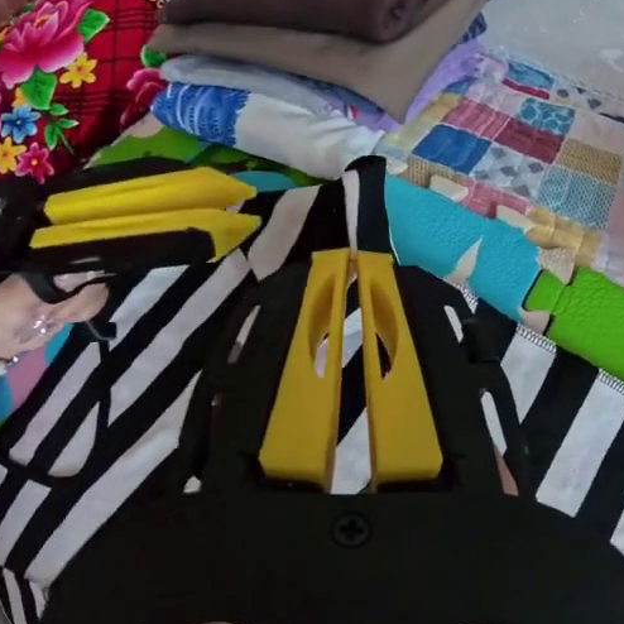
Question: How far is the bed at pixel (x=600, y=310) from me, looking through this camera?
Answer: ~10.8 inches

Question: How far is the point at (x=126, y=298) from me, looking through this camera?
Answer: ~16.2 inches

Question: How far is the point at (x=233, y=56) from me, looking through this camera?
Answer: ~14.3 inches

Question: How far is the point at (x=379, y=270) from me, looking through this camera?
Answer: ~4.2 inches

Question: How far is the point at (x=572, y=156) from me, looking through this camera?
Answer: ~14.5 inches

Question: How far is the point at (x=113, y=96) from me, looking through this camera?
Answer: ~22.7 inches

